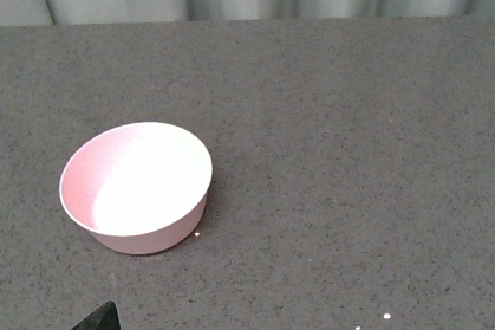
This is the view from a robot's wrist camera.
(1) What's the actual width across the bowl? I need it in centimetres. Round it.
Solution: ~12 centimeters.
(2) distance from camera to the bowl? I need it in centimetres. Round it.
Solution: ~43 centimeters.
